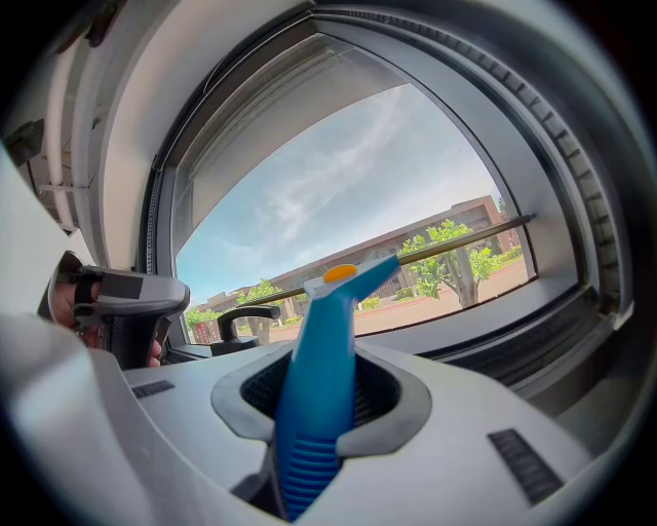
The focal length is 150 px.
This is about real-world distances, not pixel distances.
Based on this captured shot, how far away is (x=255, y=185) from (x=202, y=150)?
1.304 ft

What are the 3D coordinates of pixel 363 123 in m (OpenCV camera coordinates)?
(0.096, -0.366, 0.308)

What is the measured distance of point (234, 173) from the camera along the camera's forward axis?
443mm

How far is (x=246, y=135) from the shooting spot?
1.344 ft

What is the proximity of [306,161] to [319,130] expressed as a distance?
0.312ft

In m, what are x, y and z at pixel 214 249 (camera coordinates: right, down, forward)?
(-0.423, -0.067, 0.507)

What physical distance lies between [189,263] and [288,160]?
1.928 ft

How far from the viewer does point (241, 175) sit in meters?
0.432

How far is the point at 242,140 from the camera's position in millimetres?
419

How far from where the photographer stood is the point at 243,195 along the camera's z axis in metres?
0.435

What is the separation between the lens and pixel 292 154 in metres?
0.370

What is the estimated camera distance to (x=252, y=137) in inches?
15.90

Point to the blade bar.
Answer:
(441, 247)

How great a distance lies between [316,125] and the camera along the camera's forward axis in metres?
0.335

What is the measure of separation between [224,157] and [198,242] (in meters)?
0.349

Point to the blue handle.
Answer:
(319, 390)
